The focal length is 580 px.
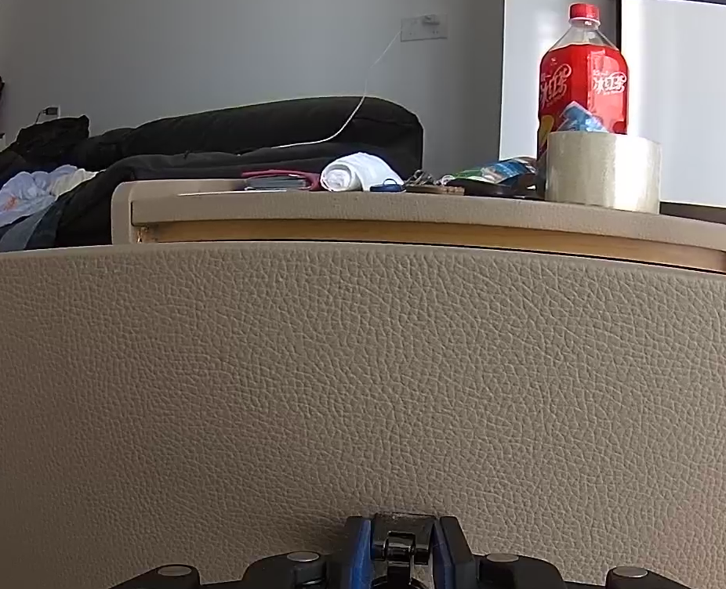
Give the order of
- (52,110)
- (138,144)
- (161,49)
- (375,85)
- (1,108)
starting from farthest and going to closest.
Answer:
(1,108) > (52,110) > (161,49) > (138,144) > (375,85)

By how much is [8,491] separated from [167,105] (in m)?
2.666

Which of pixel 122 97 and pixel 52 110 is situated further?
pixel 52 110

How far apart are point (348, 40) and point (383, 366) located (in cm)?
207.8

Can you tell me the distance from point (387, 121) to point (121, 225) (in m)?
1.422

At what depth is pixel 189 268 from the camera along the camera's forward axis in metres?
0.141

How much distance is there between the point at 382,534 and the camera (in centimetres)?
12.9

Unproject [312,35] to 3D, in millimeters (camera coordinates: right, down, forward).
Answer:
(-200, -990, 2061)

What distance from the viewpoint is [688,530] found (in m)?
0.127

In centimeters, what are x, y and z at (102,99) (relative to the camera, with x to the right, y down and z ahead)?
(-139.2, -109.2, 280.9)

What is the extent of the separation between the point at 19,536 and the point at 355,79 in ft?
6.611

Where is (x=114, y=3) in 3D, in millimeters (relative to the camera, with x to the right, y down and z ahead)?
(-1334, -1622, 2679)

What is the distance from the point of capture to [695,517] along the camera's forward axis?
4.97 inches

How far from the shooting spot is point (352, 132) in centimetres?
158.8

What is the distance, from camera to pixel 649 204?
1.265 feet

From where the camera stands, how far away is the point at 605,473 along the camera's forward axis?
13.0 centimetres

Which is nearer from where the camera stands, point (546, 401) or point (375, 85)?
point (546, 401)

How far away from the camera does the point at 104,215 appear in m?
1.006

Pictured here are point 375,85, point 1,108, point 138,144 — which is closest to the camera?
point 375,85

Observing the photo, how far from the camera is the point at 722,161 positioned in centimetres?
91.0

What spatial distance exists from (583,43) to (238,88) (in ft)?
6.621

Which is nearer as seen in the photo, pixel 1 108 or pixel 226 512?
pixel 226 512

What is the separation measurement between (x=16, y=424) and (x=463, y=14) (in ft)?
6.239
